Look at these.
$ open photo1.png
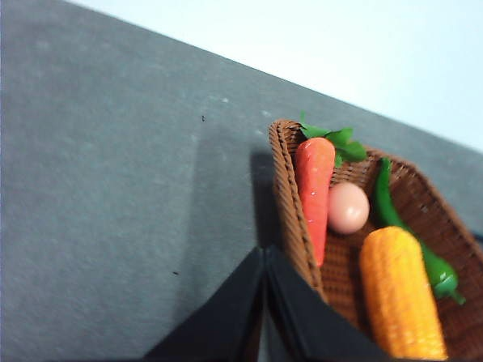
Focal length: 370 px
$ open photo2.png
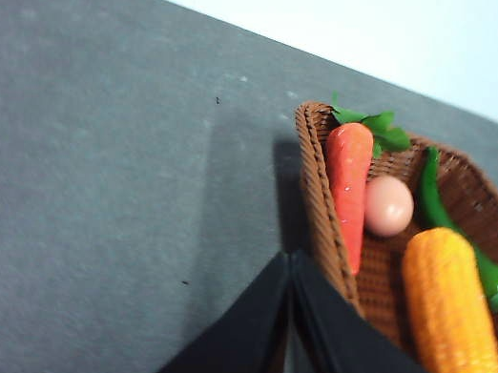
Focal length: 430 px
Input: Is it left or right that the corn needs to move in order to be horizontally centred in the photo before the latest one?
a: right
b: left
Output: b
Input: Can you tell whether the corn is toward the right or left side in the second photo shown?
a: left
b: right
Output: b
